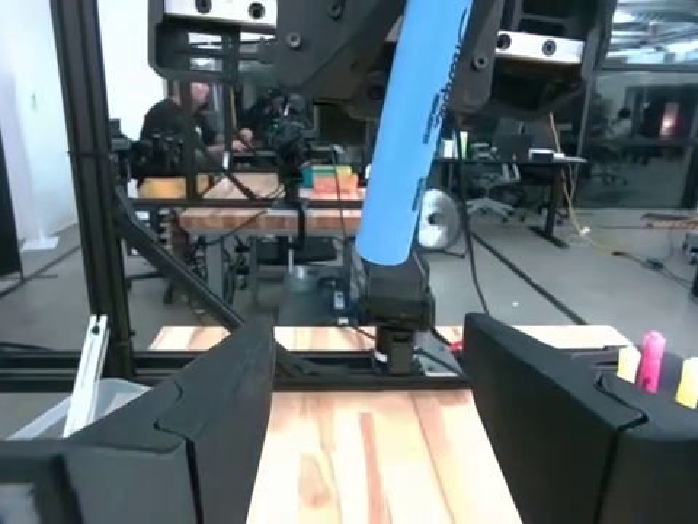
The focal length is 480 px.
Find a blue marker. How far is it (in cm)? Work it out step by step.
Position in the image: (413, 72)
Edges: (379, 122), (436, 135)
Span in the image = sqrt((436 - 379)**2 + (135 - 122)**2) = 58 px
Physical span ~ 1.6 cm
Depth = focal length * physical span / span in the image = 480 * 1.6 / 58 = 13.2 cm
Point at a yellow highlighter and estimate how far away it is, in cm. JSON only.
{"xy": [694, 366], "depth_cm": 45.1}
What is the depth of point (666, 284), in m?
3.456
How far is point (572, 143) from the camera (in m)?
4.959
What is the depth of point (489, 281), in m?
3.490
